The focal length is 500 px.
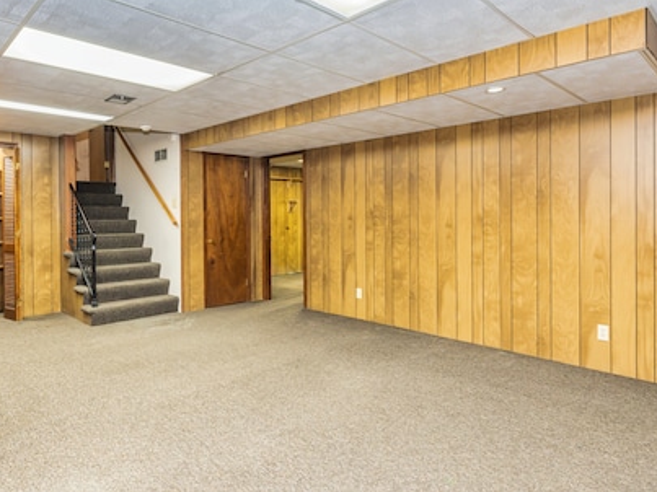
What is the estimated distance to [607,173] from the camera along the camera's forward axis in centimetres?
384

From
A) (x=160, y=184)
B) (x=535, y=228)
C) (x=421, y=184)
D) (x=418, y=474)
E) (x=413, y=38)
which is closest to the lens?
(x=418, y=474)

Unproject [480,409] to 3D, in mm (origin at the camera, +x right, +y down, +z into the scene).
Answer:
(948, 1029, 3158)

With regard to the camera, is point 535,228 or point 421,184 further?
point 421,184

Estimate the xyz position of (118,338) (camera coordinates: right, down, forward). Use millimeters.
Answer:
(-2089, 912, 4842)

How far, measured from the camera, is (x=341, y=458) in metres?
2.51

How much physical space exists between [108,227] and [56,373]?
3.49 m

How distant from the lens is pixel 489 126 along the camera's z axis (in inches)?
177

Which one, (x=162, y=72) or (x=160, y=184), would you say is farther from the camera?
(x=160, y=184)

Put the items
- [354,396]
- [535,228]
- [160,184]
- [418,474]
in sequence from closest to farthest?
[418,474]
[354,396]
[535,228]
[160,184]

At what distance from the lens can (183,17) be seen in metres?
2.47

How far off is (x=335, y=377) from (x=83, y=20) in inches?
110

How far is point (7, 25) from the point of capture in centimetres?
248

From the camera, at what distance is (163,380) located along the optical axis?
3.63 m

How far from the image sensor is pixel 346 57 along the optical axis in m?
3.15

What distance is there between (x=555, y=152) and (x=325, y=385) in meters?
2.63

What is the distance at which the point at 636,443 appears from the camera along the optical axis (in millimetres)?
2708

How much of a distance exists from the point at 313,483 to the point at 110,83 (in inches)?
123

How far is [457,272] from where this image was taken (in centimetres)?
480

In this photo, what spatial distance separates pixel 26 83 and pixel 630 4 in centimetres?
386

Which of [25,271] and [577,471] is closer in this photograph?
[577,471]

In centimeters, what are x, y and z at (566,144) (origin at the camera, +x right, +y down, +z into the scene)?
(190, -82, 404)

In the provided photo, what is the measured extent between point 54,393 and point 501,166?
3964 millimetres
